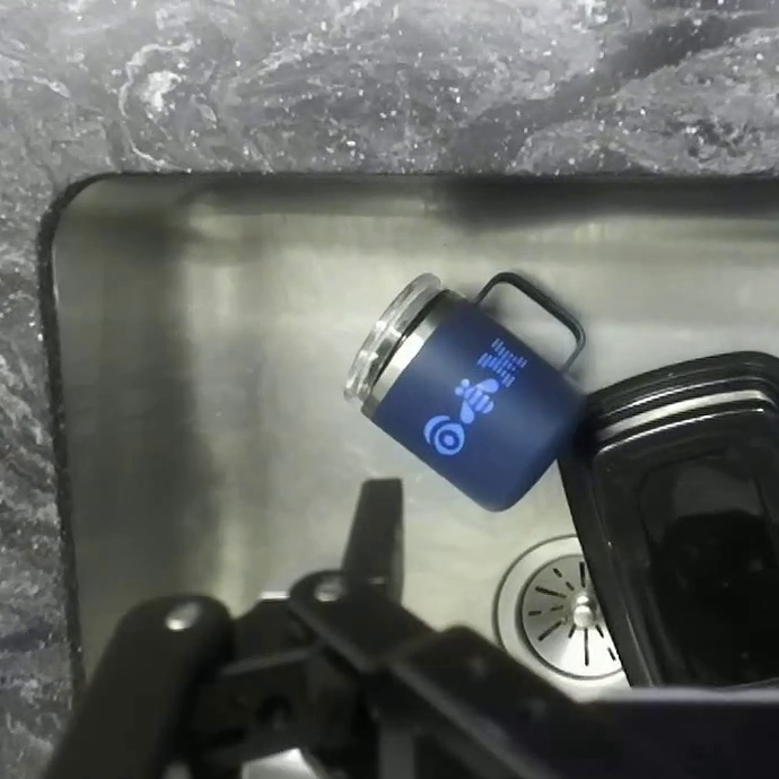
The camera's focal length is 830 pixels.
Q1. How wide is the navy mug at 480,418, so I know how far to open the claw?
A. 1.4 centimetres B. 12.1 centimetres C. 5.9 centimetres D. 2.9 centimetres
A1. B

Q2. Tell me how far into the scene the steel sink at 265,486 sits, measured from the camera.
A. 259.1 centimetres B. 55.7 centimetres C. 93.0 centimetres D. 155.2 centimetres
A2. B

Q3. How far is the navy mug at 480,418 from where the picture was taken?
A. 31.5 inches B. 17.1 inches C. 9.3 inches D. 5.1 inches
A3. B

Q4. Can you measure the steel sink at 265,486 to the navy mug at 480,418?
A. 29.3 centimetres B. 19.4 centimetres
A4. B

